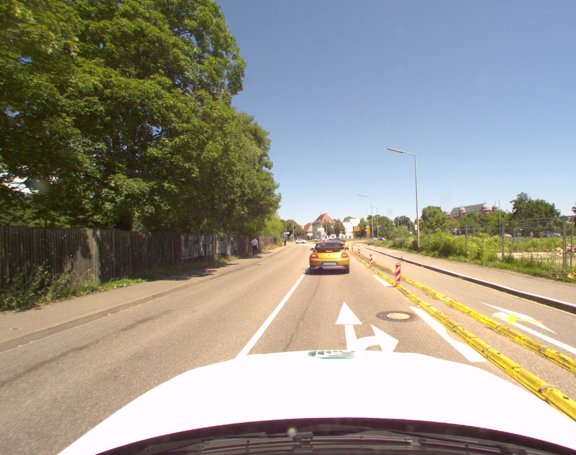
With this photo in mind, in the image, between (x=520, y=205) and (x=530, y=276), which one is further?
(x=520, y=205)

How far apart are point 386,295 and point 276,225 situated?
82.8 feet

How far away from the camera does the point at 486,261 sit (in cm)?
1272

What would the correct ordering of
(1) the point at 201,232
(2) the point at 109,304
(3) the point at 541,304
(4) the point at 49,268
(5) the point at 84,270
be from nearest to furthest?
(3) the point at 541,304 < (2) the point at 109,304 < (4) the point at 49,268 < (5) the point at 84,270 < (1) the point at 201,232

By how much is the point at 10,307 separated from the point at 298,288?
271 inches

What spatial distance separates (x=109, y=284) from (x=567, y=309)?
12759 mm

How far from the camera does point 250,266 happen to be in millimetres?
19039

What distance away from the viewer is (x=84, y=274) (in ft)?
34.0

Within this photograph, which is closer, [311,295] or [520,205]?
[311,295]

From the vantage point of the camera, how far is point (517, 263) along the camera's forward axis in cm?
1068

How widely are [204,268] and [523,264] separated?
50.8 ft

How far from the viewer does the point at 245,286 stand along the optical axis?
10518mm

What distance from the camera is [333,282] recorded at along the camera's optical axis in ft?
34.6

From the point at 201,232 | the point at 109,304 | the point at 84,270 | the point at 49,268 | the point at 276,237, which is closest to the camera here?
the point at 109,304

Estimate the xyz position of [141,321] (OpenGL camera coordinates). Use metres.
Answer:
(-2.99, -1.95, -6.55)

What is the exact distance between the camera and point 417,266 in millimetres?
15966

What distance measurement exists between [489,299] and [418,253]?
17.5 meters

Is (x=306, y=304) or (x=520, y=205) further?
(x=520, y=205)

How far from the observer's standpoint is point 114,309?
295 inches

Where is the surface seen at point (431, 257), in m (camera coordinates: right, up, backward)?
(9.86, -2.04, -19.00)

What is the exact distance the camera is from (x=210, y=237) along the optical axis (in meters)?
20.2

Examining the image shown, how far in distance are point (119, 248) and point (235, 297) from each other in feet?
19.1

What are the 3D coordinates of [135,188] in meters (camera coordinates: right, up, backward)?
(-4.66, 1.19, -9.96)
